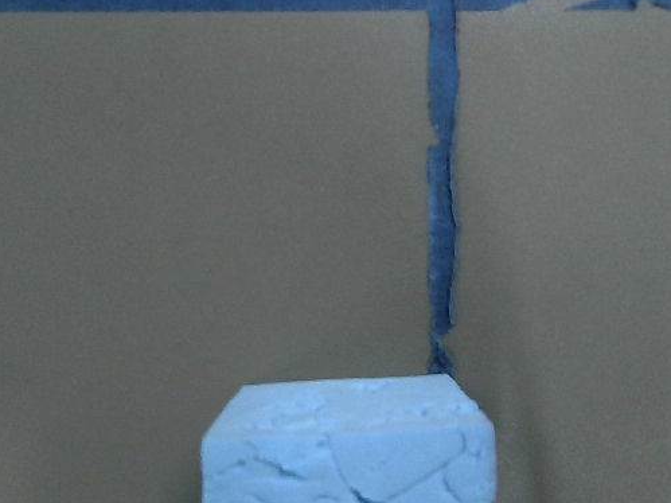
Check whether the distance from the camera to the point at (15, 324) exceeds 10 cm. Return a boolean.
true
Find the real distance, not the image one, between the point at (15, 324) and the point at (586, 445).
17.6 cm
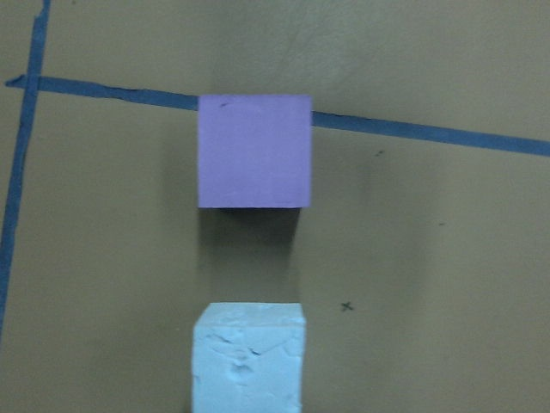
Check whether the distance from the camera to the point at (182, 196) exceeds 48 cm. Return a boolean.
false
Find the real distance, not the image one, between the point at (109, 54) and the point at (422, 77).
21.4 cm
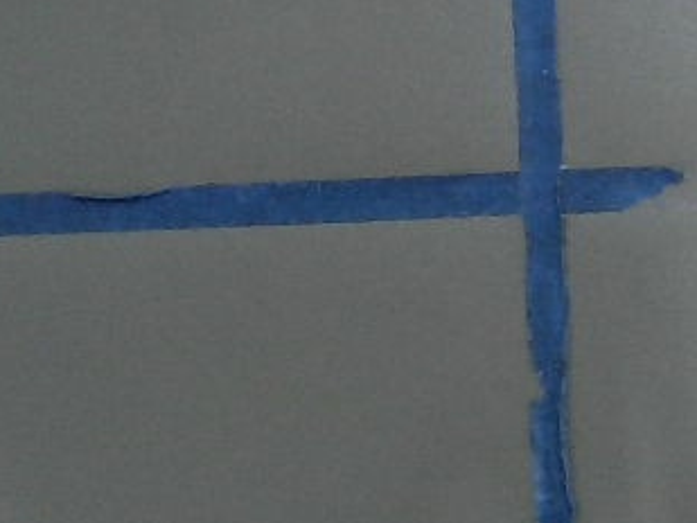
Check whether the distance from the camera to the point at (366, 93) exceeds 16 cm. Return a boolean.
true
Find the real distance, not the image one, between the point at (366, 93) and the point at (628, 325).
8.0 cm
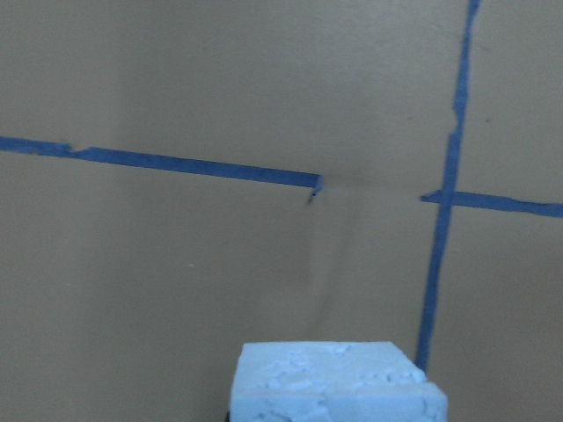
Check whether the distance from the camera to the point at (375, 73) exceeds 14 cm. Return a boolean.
true
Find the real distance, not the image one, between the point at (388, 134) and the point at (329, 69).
6.2 cm
